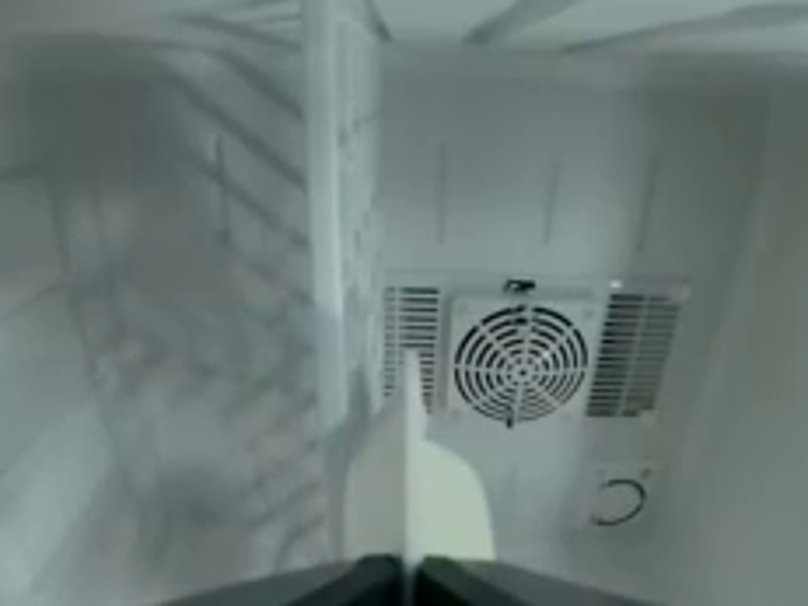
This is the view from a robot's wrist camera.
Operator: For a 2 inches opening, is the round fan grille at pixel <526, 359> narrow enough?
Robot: no
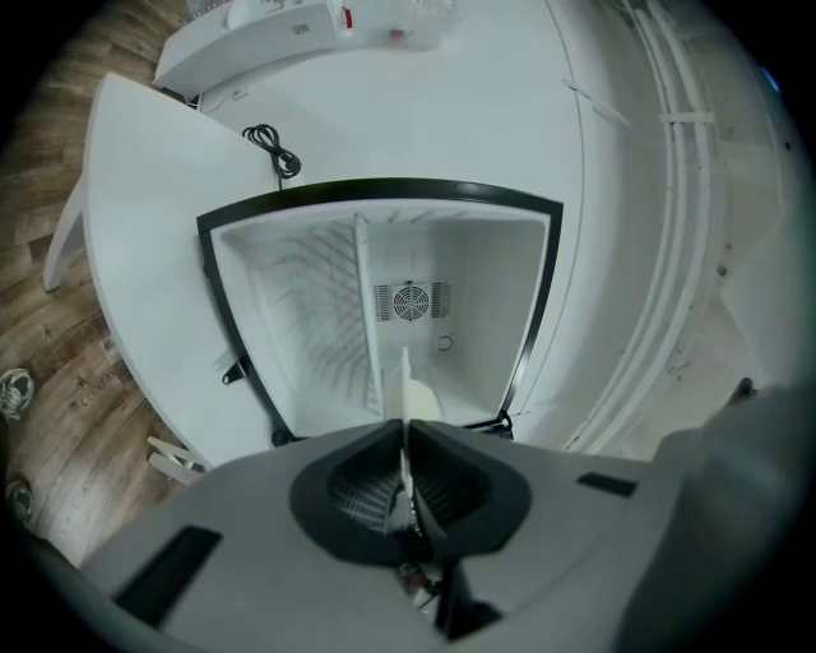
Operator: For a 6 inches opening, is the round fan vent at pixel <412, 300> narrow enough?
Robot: yes
